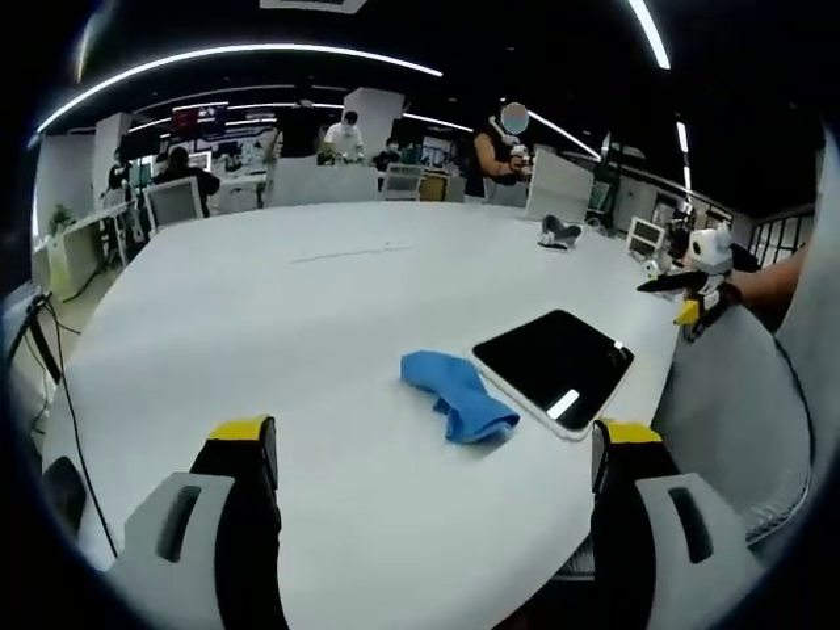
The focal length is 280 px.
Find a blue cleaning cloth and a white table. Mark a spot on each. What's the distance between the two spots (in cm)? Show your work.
Blue cleaning cloth: pixel (456, 393), depth ≈ 24.3 cm
White table: pixel (263, 328), depth ≈ 32.1 cm
Offset in the image plane ≈ 25.1 cm
Depth offset = 32.1 - 24.3 = 7.8 cm
Distance = √(offset in the image plane² + depth offset²) = √(25.1² + 7.8²) = 26.3 cm
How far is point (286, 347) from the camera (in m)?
0.30
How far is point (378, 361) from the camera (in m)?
0.30
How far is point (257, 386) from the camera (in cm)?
24.0
